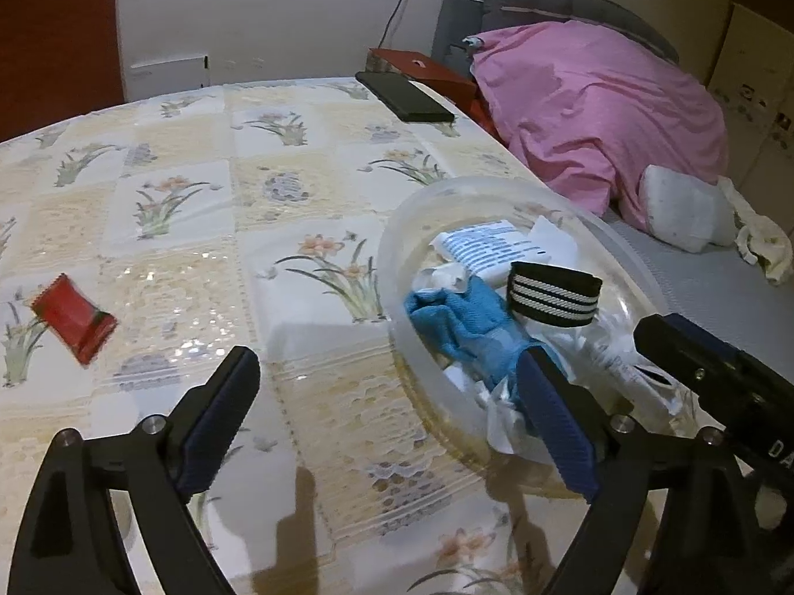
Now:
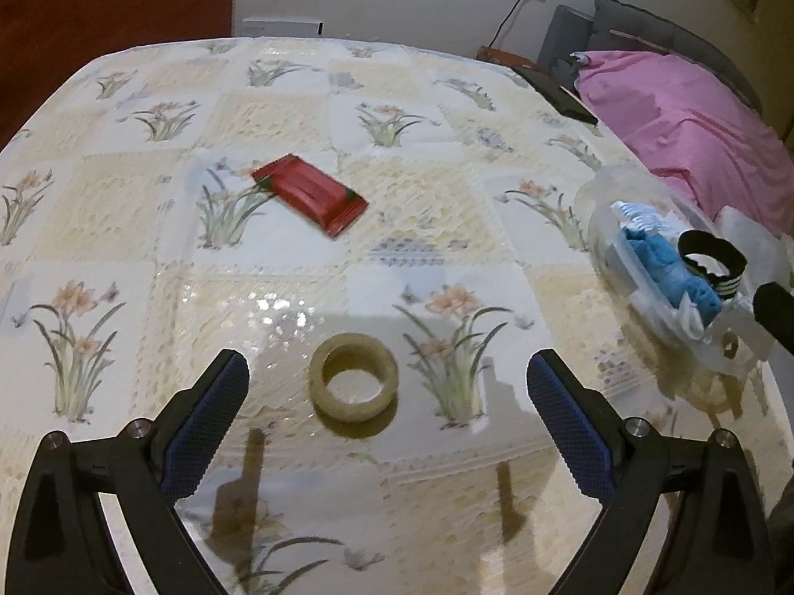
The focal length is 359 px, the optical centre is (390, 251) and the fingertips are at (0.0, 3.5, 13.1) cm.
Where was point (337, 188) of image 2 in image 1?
[87, 310]
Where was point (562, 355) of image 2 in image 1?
[316, 477]
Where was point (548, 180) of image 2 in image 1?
[346, 226]
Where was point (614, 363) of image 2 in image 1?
[404, 476]
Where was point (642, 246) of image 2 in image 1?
[442, 314]
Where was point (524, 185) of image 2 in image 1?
[306, 244]
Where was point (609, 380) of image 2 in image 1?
[391, 500]
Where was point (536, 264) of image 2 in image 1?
[293, 359]
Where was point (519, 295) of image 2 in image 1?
[260, 409]
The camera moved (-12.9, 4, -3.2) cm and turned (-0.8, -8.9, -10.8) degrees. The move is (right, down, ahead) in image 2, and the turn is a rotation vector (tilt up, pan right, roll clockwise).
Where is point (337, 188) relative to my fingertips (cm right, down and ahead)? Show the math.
Match in image 1: (87, 310)
Lens distortion: too large to triangulate
Depth by eye ≈ 21.7 cm
Right of the camera = (x - centre x) * depth / focal length = (337 - 390) * 21.7 / 359 = -3.2 cm
Down from the camera = (y - centre y) * depth / focal length = (188 - 251) * 21.7 / 359 = -3.8 cm
Offset = (right, down, depth) - fingertips = (-3.2, -3.8, 21.7) - (0.0, 3.5, 13.1) = (-3.2, -7.3, 8.6) cm
Between the fingers? no
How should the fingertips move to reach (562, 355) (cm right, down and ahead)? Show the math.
Match in image 1: (316, 477)
Lens distortion: too large to triangulate
Depth by eye ≈ 17.9 cm
Right of the camera ≈ 9.7 cm
Down from the camera ≈ 5.8 cm
Offset = (right, down, depth) - fingertips = (9.7, 5.8, 17.9) - (0.0, 3.5, 13.1) = (9.7, 2.3, 4.8) cm
Between the fingers? no
